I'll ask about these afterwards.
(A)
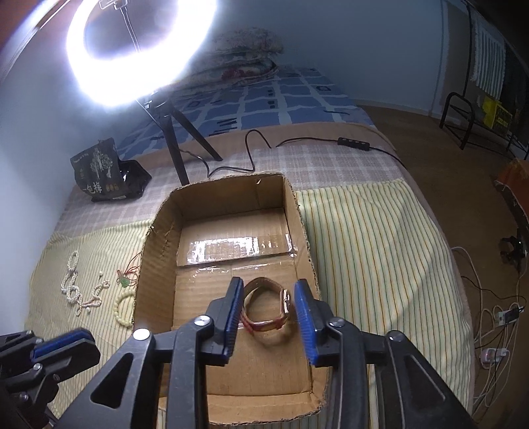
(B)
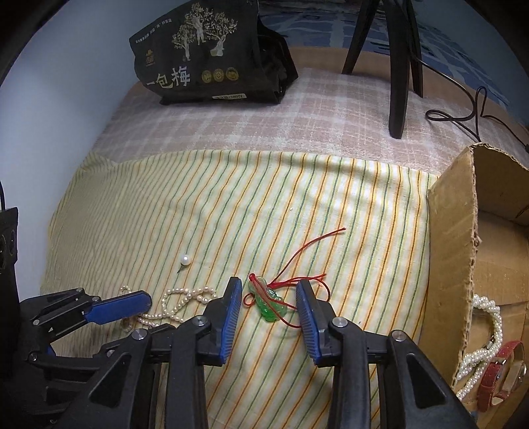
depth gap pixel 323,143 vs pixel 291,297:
0.035 meters.
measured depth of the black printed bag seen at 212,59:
0.157 meters.
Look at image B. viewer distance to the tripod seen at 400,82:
0.117 meters.
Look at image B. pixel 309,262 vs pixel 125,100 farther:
Pixel 125,100.
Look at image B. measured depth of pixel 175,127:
0.219 meters.
